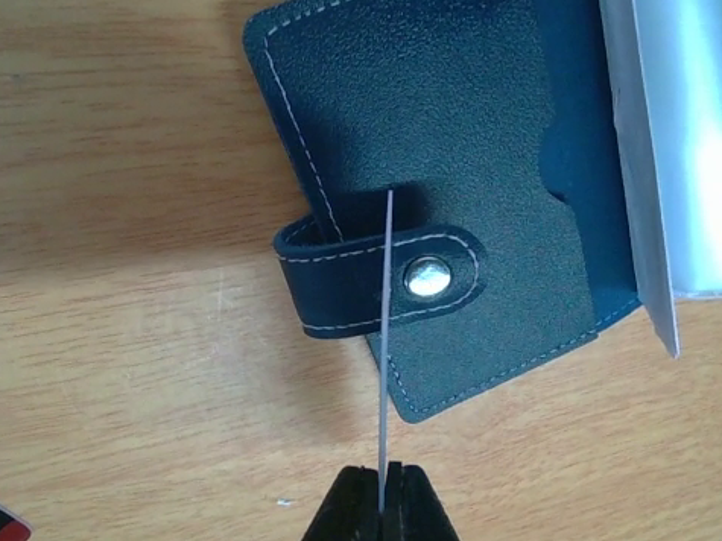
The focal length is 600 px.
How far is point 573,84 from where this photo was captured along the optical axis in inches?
5.19

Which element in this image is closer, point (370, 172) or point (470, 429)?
point (370, 172)

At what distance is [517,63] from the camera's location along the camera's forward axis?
0.411 feet

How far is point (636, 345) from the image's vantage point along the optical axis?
0.173 meters

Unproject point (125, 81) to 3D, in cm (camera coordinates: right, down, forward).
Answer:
(-4.5, -3.6, 11.6)

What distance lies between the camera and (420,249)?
0.114 meters

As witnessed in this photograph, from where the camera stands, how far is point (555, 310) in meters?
0.153

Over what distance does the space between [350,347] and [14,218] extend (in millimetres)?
78

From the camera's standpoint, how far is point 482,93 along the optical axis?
0.126 meters

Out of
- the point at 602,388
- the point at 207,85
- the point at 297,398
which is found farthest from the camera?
the point at 602,388

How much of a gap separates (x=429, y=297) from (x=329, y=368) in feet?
0.135

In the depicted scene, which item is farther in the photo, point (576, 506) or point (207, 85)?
point (576, 506)

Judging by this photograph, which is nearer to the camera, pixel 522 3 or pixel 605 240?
pixel 522 3

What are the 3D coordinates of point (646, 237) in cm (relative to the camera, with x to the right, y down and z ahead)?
(7.2, -0.8, 14.7)

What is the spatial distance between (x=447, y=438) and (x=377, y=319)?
0.226 ft

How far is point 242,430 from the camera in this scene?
15.0 centimetres

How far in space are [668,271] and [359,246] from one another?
3.33 inches

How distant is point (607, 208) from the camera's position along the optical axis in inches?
5.78

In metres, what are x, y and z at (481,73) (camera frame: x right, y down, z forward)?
(0.025, -0.041, 0.124)

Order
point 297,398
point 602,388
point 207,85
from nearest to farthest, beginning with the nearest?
point 207,85 → point 297,398 → point 602,388

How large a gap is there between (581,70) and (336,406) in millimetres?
100

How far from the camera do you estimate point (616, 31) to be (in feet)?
0.417

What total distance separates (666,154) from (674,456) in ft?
0.370
